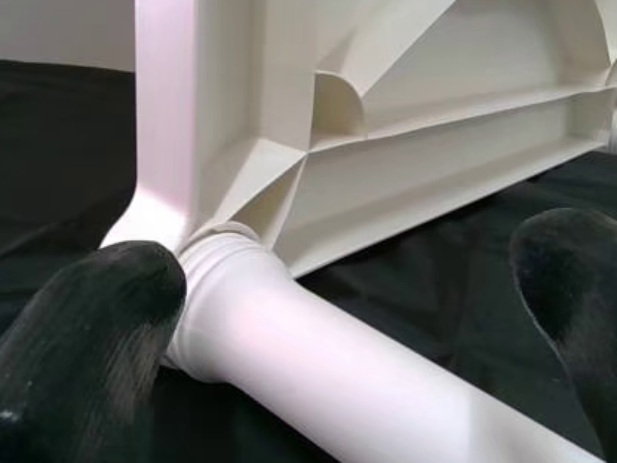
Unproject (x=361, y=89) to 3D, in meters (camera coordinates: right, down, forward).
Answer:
(0.022, -0.059, 0.245)

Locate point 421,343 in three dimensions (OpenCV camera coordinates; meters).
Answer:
(0.045, 0.044, 0.239)

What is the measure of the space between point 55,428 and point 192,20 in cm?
15.2

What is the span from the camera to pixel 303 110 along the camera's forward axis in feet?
0.75

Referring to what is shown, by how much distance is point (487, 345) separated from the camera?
0.801 ft

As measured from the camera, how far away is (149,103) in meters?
0.21

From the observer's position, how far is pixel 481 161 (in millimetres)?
371

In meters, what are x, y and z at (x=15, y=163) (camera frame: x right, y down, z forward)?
(-0.180, -0.042, 0.362)

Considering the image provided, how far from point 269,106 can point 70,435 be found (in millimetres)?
168

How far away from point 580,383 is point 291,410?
90 mm

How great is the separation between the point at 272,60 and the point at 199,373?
0.361 ft

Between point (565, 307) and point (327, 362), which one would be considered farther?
point (327, 362)

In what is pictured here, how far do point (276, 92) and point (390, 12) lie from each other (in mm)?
91

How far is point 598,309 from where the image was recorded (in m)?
0.08

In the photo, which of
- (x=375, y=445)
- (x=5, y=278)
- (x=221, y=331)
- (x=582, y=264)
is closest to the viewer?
(x=582, y=264)

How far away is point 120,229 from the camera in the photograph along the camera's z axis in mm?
214

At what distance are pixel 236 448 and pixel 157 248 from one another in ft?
0.33

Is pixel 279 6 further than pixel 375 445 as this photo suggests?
Yes

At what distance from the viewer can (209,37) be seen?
0.623ft

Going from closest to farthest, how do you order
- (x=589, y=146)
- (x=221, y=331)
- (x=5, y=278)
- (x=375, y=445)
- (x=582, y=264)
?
1. (x=582, y=264)
2. (x=375, y=445)
3. (x=221, y=331)
4. (x=5, y=278)
5. (x=589, y=146)

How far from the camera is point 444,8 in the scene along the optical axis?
0.27 metres

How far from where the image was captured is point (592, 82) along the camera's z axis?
1.598 feet
